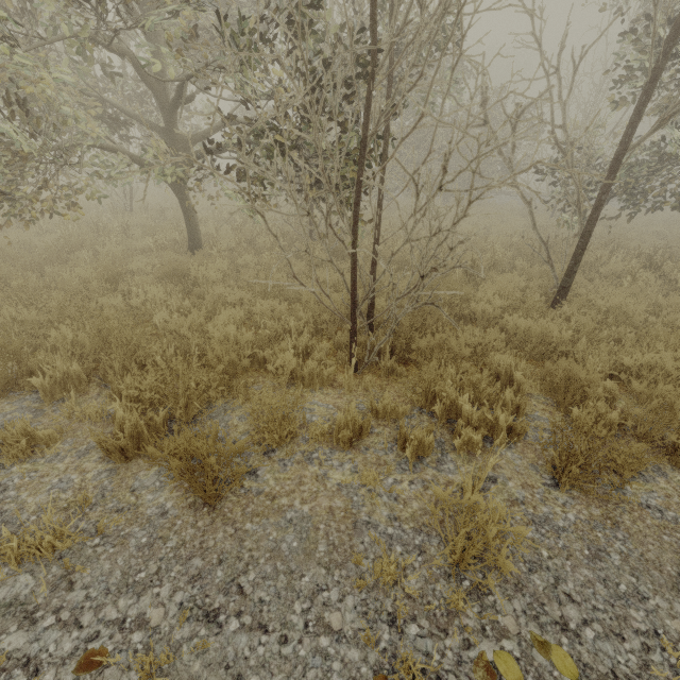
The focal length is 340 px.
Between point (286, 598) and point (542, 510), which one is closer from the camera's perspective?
point (286, 598)

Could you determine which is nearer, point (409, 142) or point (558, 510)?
point (558, 510)

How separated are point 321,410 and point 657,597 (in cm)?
273

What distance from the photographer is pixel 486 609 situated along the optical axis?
79.0 inches

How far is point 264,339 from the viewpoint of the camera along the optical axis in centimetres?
443

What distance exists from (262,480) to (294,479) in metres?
0.25

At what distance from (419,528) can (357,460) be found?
0.73 meters

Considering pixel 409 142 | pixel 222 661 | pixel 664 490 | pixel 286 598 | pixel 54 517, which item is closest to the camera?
pixel 222 661

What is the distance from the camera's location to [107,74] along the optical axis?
5918 mm

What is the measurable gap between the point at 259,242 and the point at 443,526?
7.63m

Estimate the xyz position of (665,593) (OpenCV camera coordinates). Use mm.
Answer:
(2041, 1588, 2131)

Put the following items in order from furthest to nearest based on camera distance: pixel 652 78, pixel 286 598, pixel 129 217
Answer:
pixel 129 217
pixel 652 78
pixel 286 598

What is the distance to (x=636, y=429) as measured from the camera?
351 centimetres

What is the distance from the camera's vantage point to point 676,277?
25.2ft

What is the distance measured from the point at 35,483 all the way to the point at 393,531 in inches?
107

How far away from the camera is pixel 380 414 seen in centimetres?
343

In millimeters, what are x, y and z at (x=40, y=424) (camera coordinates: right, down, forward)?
(-2764, 781, 3143)

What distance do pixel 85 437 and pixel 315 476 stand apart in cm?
209

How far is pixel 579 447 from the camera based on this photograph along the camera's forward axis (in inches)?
106

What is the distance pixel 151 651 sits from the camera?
1715 mm

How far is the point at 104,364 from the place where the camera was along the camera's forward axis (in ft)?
12.0

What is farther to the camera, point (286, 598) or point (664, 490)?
point (664, 490)

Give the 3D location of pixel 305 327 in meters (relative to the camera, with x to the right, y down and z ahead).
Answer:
(-0.48, -0.17, 4.68)
